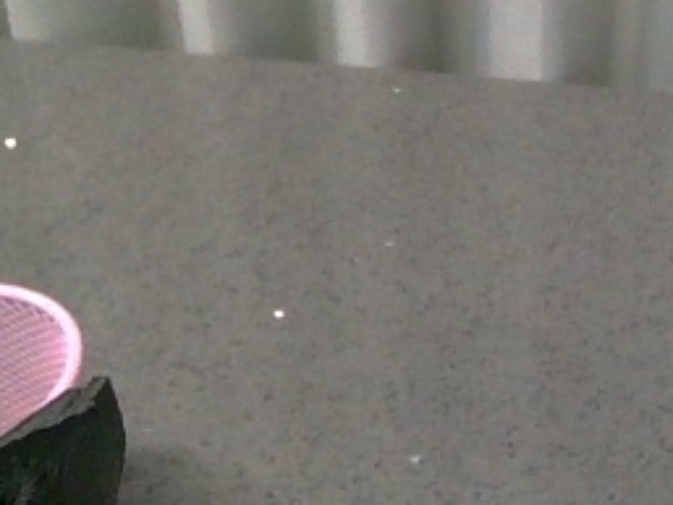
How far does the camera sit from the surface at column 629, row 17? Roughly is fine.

68 cm.

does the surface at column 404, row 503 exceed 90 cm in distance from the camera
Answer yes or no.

No.

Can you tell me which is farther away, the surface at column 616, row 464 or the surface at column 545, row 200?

The surface at column 545, row 200.

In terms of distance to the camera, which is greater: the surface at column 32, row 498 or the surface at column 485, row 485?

The surface at column 485, row 485.

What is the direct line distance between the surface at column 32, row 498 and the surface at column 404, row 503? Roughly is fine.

32 cm.

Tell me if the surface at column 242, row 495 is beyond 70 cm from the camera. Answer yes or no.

No.

